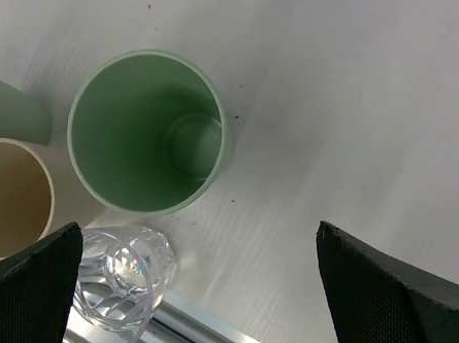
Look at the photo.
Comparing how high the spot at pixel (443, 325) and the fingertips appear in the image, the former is lower.
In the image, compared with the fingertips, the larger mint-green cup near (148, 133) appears higher.
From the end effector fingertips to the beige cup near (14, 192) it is 8.4 in.
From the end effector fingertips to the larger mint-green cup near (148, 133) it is 6.5 in.
